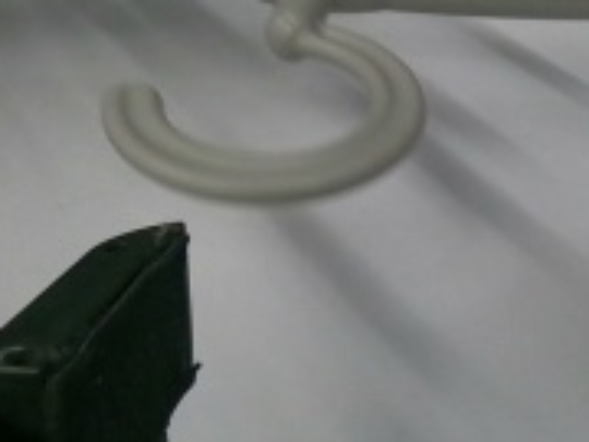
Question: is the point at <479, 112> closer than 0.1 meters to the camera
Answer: No.

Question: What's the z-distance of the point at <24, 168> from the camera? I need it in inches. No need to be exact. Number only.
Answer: 10

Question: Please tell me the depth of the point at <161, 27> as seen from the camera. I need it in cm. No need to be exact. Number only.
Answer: 29

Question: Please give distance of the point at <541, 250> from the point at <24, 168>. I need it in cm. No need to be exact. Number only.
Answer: 17

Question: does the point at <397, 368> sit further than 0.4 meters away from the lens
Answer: No.

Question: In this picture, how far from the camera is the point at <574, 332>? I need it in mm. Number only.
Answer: 177

